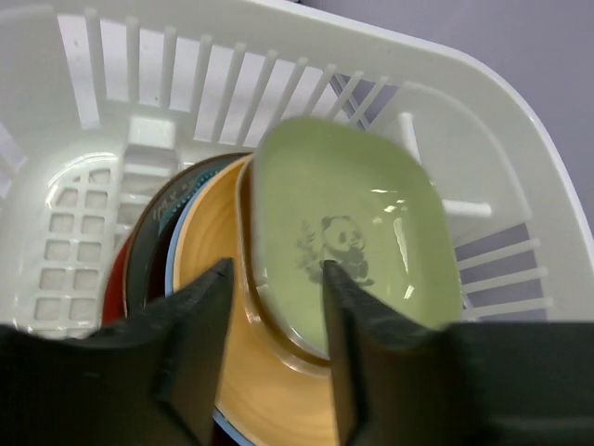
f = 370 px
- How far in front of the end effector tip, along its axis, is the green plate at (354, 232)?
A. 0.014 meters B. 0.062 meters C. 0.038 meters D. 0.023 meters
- B. 0.062 meters
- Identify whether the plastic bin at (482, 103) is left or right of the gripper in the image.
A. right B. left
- A. right
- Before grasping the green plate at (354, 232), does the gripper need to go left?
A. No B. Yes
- A. No
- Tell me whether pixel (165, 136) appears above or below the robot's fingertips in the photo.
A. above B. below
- A. above
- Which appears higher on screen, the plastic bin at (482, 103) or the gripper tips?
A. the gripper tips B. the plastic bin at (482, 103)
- B. the plastic bin at (482, 103)
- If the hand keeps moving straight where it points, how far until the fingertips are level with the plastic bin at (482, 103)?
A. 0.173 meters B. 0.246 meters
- A. 0.173 meters
